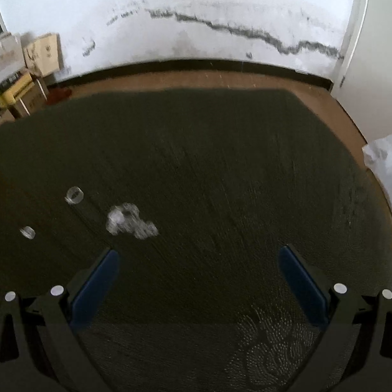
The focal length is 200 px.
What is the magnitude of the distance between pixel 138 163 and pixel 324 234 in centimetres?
22.2

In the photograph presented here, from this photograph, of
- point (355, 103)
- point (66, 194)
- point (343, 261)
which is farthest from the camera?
point (355, 103)

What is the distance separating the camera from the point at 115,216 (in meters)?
0.185

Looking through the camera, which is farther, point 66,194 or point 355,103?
point 355,103

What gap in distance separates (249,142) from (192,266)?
0.166 metres

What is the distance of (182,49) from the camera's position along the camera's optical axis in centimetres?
111.3

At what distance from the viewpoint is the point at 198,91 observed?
0.985 feet

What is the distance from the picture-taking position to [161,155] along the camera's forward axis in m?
0.225

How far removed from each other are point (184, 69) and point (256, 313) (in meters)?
1.544

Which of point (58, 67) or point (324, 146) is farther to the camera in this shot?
point (58, 67)

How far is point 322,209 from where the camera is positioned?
7.33 inches

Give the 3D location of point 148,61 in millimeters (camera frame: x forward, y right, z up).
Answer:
(1179, -365, 1012)

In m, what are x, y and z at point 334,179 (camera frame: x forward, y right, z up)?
(0.208, 0.182, 0.022)

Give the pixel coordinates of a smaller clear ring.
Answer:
(27, 232)

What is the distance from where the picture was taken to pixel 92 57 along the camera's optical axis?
1.081 meters

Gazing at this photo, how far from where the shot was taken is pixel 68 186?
0.673 feet

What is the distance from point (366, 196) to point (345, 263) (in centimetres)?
11.3

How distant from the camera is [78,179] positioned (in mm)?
210
